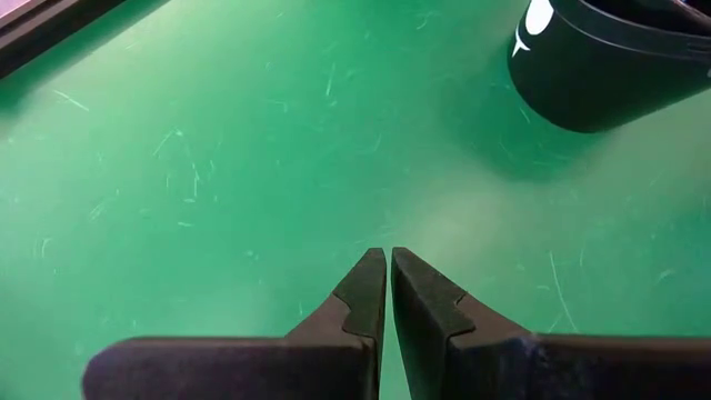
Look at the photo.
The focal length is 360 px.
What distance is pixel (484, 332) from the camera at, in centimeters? about 5.9 centimeters
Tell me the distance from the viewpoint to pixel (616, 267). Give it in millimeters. about 242 millimeters
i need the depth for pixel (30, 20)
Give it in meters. about 0.231 meters
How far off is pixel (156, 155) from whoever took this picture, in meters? about 0.231 meters
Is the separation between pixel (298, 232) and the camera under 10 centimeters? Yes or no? no
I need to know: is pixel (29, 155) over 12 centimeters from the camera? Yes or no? yes
